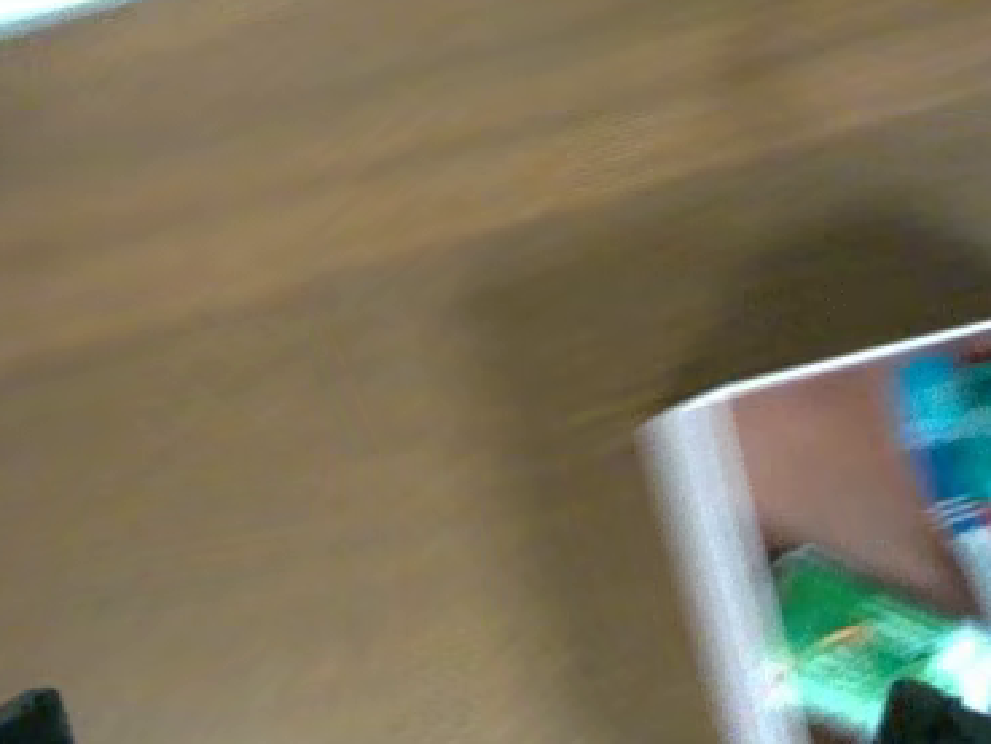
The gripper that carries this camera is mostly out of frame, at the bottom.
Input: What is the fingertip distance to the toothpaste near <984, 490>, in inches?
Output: Roughly 12.1 inches.
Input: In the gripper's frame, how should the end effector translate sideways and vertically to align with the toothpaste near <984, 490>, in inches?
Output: 7.6 inches right; 3.8 inches down.
